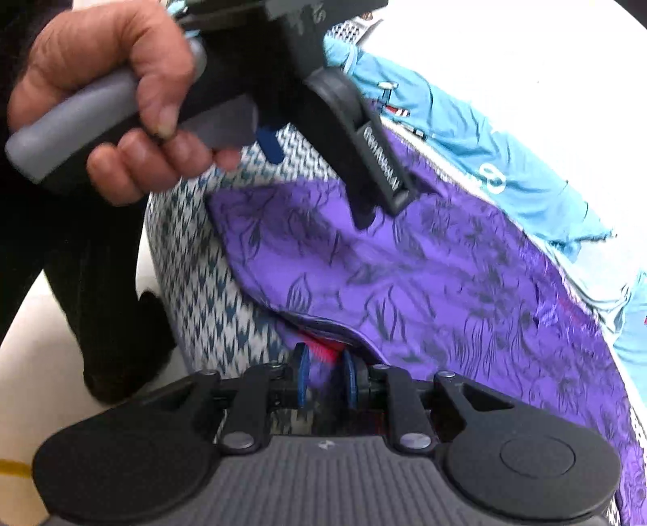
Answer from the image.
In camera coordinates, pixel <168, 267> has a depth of 325 mm.
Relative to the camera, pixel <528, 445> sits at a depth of 46 mm.
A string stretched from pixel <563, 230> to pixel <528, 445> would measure 612 mm.
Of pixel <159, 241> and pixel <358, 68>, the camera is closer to pixel <159, 241>.
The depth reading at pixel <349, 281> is 217 mm.
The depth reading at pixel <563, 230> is 456 mm.
